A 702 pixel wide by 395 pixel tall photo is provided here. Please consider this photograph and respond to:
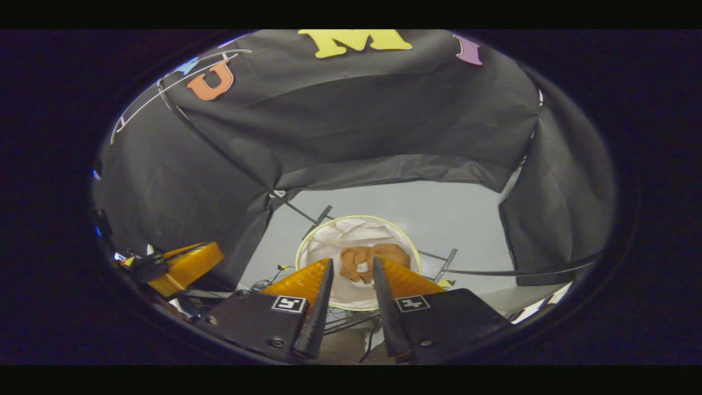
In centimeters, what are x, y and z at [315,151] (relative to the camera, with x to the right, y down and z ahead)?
(-20.0, -37.8, 86.0)

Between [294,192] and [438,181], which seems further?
[294,192]

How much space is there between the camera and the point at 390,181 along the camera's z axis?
3.045 feet

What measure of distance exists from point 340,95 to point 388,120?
29.6 cm

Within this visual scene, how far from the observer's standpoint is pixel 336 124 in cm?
71.1

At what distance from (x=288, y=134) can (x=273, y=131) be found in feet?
0.250

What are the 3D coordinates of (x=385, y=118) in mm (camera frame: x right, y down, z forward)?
(172, -530, 704)

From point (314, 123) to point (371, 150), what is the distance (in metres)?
0.407

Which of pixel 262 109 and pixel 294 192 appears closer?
pixel 262 109

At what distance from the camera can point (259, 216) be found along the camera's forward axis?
3.982ft

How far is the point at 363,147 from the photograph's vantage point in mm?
916

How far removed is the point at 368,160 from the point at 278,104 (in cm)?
65.7

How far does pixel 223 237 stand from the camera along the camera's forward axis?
3.080 feet

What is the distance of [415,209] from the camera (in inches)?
32.10

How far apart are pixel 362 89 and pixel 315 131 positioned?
34.1 cm

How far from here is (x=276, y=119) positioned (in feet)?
1.851

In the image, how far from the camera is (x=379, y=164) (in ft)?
3.167

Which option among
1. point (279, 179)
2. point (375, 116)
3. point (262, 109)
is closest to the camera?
point (262, 109)

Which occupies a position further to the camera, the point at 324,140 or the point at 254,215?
the point at 254,215

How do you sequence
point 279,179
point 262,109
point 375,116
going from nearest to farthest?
point 262,109
point 375,116
point 279,179

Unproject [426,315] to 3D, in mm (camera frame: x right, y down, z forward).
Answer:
(39, 62, 61)

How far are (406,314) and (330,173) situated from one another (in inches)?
40.55

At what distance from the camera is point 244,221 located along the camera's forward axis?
1115 millimetres
